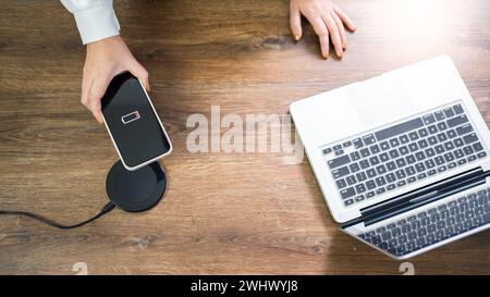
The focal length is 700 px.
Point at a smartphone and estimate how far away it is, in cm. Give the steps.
Pixel: (133, 123)
Edge pixels: (115, 76), (148, 163)
Size in the image = sqrt((148 - 115)**2 + (163 - 76)**2) = 93 px
Actual size ~ 14.1 cm
Depth = focal length * actual size / size in the image = 700 * 14.1 / 93 = 106.1 cm
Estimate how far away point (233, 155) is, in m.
1.119
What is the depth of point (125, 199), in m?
1.095
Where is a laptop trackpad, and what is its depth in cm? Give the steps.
Pixel: (380, 101)
Edge pixels: (350, 99), (411, 101)
Size in the image = sqrt((411 - 350)**2 + (101 - 99)**2) = 61 px
Actual size ~ 9.7 cm
Depth = focal length * actual size / size in the image = 700 * 9.7 / 61 = 111.3 cm
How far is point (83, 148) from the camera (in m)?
1.122
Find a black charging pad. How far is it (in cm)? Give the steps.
Pixel: (135, 186)
Edge pixels: (106, 188), (166, 184)
Size in the image = sqrt((166 - 106)**2 + (188 - 184)**2) = 60 px
Actual size ~ 9.5 cm
Depth = focal length * actual size / size in the image = 700 * 9.5 / 60 = 110.8 cm
